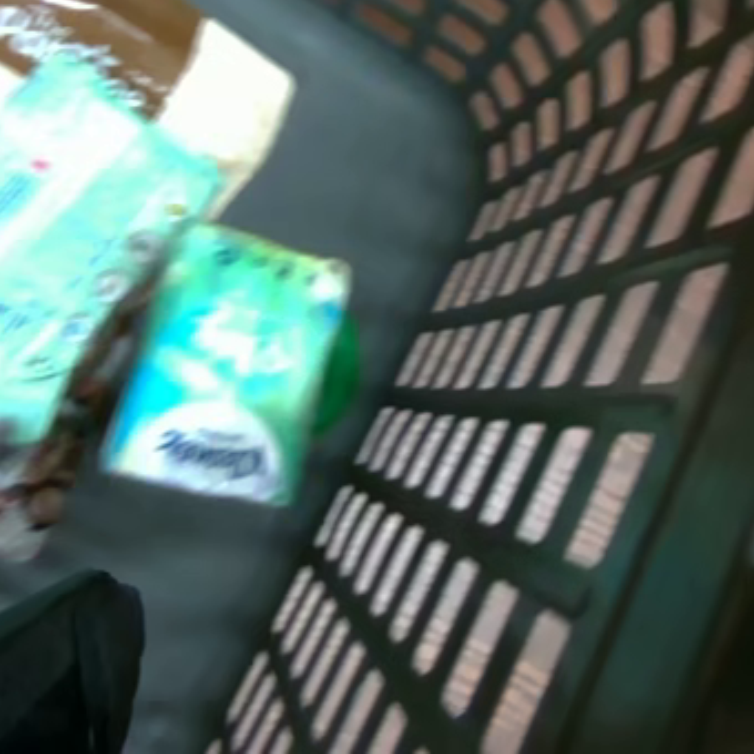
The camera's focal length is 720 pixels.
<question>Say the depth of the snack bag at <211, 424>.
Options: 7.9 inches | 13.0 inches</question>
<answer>7.9 inches</answer>
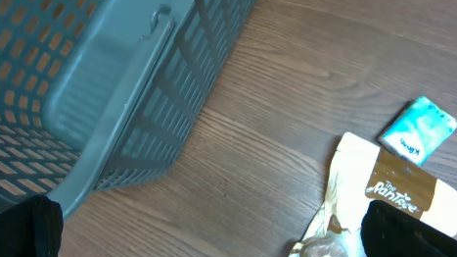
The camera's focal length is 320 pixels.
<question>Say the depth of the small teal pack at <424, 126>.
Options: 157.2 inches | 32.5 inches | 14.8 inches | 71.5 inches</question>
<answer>14.8 inches</answer>
